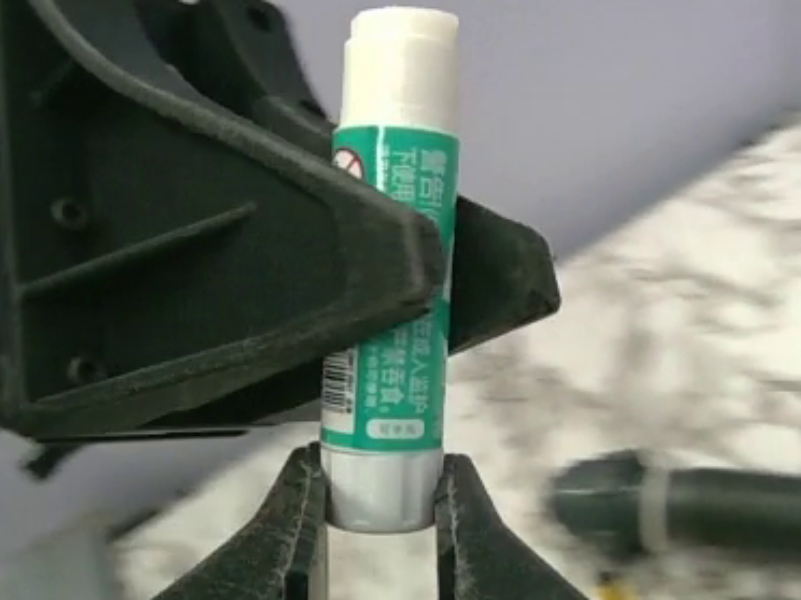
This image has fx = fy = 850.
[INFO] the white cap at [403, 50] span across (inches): 0.6
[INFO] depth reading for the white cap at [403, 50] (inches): 4.7
